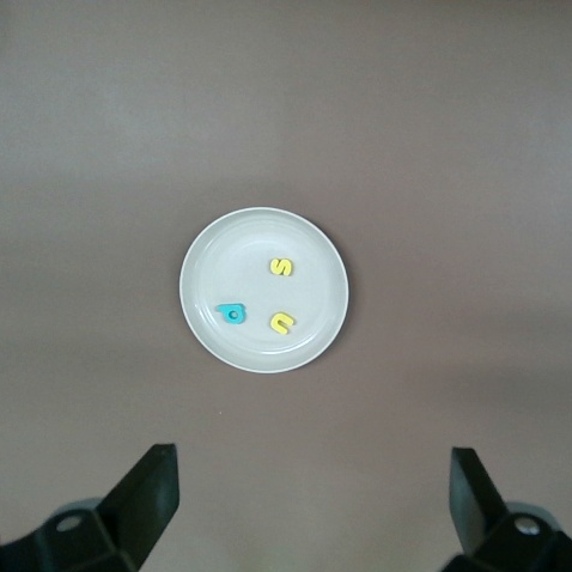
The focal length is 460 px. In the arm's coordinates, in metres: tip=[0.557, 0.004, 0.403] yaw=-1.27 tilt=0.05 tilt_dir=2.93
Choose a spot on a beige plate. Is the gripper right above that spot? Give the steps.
Beige plate: at (204, 256)
Spot straight below the gripper: (345, 286)
Gap right in the image: about -0.167 m
Gap up in the image: about 0.037 m
Image right, in the arm's axes = (cos(yaw), sin(yaw)) = (cos(-1.27), sin(-1.27)) = (0.296, -0.955)
Image up, in the arm's axes = (-sin(yaw), cos(yaw)) = (0.955, 0.296)
Move = gap right * image right + gap up * image up = -0.167 * (0.296, -0.955) + 0.037 * (0.955, 0.296) = (-0.014, 0.170) m
Target = tip + move = (0.557, 0.004) + (-0.014, 0.170) = (0.543, 0.174) m
Distance to move = sqrt((-0.014)^2 + 0.170^2) = 0.171 m
Lined up (within 0.02 m)? 0.171 >= 0.02, so no
